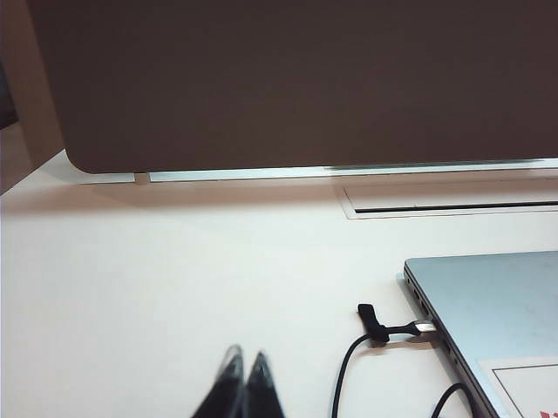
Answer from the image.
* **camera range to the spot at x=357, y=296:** 37.4 centimetres.
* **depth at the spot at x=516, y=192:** 58.9 centimetres.
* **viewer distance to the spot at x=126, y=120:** 57.7 centimetres.
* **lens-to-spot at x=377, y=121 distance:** 60.3 centimetres.
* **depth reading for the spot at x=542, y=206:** 54.5 centimetres.
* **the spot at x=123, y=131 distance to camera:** 58.5 centimetres.
